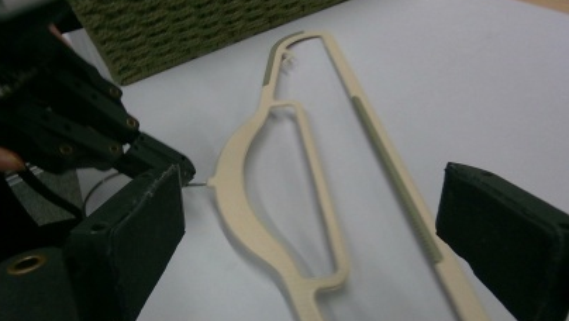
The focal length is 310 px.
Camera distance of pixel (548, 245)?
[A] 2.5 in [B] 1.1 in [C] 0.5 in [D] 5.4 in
[A]
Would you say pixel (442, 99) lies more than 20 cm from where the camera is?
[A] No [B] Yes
[B]
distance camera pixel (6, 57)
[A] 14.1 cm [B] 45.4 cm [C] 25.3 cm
[A]
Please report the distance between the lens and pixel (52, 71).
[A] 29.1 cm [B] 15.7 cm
[B]
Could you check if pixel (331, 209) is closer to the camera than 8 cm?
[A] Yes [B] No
[B]
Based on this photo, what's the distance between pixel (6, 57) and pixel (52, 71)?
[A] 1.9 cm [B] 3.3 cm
[A]
